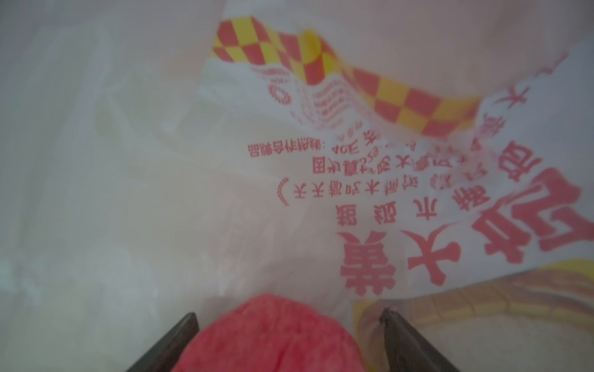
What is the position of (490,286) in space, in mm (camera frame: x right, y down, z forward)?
(96, 41, 101)

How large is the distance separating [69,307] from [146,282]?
3.7 cm

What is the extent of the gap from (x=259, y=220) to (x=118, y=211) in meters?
0.083

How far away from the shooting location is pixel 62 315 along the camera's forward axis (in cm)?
10.2

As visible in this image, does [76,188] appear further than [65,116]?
No

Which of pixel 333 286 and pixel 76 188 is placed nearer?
pixel 333 286

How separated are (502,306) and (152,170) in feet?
0.659

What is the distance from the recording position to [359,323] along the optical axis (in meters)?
0.097

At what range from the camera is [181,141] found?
137 mm

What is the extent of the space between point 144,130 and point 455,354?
21.0 centimetres

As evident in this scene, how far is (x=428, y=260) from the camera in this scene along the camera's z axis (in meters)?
0.105

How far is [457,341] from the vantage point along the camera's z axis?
93mm

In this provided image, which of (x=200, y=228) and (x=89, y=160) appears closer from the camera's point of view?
(x=200, y=228)

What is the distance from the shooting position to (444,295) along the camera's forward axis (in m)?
0.100

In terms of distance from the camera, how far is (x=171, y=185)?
0.127m

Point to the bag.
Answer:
[354,160]

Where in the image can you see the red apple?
(273, 334)

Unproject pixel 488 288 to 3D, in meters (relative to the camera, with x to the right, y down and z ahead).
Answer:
(0.095, 0.041, 0.101)

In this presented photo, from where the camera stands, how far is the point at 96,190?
0.127m
